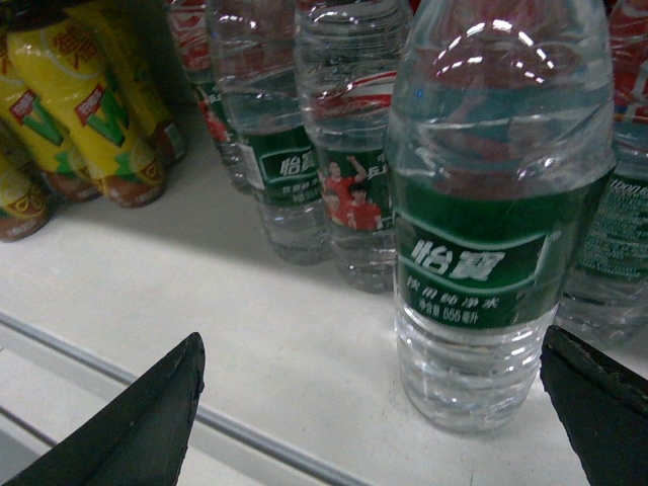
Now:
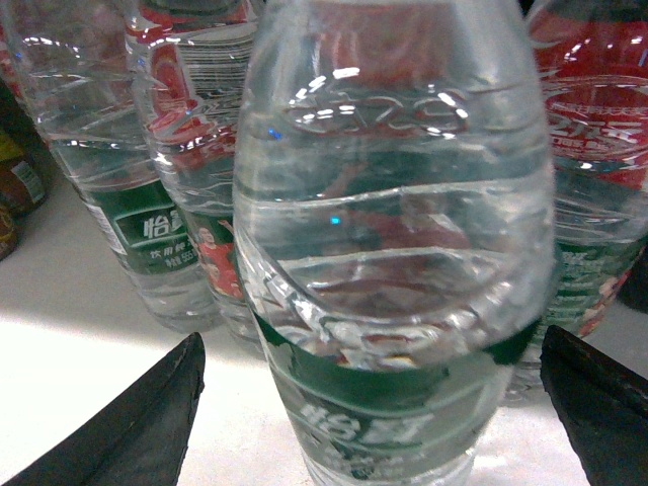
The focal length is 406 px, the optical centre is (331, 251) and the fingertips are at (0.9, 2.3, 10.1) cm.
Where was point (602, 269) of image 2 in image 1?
out of view
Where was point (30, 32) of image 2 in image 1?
[224, 13]
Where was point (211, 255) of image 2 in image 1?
[334, 187]
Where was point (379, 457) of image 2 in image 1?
[461, 296]
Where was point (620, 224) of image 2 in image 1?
out of view
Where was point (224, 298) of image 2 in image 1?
[338, 228]
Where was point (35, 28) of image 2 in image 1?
[228, 9]
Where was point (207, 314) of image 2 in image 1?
[316, 248]
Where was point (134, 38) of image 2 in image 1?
[303, 12]
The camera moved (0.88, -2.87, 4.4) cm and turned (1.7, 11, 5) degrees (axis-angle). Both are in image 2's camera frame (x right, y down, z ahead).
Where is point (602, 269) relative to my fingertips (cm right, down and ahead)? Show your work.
Same point in image 1: out of view, so can't triangulate
Depth by eye ≈ 13.6 cm
Right of the camera = (x − centre x) × depth ÷ focal length = (602 − 331) × 13.6 ÷ 406 = 9.1 cm
Down from the camera = (y − centre y) × depth ÷ focal length = (269 − 251) × 13.6 ÷ 406 = 0.6 cm
From the fingertips = (right, down, depth) − fingertips = (9.1, 0.6, 13.6) − (0.9, 2.3, 10.1) = (8.2, -1.7, 3.5) cm
Would closing now pinch that exact spot? no
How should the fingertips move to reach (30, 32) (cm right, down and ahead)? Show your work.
Same point in image 1: (224, 13)
Lens distortion: small
With the camera's turn undone = (224, 13) rotated by (-1.7, -11, -5) degrees = (116, 25)
Parallax in x = 116 − 30 = 86 px
Pixels from centre = 116 − 331 = -215 px
Depth = (focal length × move right − pixels from centre × move ahead) ÷ parallax = (406 × 0.88 − (-215) × 4.4) ÷ 86 = (357.28 − (-946)) ÷ 86 = 1303.28 ÷ 86 = 15.2 cm
Right of the camera = (x − centre x) × depth ÷ focal length = (30 − 331) × 15.2 ÷ 406 = -11.3 cm
Down from the camera = (y − centre y) × depth ÷ focal length = (32 − 251) × 15.2 ÷ 406 = -8.2 cm
From the fingertips = (right, down, depth) − fingertips = (-11.3, -8.2, 15.2) − (0.9, 2.3, 10.1) = (-12.2, -10.5, 5.1) cm
Would closing now pinch that exact spot? no
